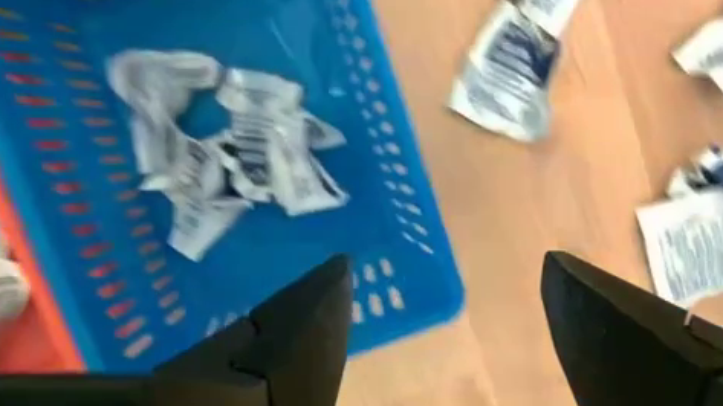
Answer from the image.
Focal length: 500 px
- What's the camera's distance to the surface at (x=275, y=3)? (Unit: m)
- 0.189 metres
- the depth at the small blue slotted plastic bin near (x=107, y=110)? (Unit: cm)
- 18.8 centimetres
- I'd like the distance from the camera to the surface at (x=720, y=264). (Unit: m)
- 0.204 metres
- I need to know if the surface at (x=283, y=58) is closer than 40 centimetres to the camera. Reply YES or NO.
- YES
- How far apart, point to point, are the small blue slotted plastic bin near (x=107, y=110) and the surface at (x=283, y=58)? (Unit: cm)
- 6.7 centimetres
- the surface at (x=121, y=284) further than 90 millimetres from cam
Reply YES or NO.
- YES
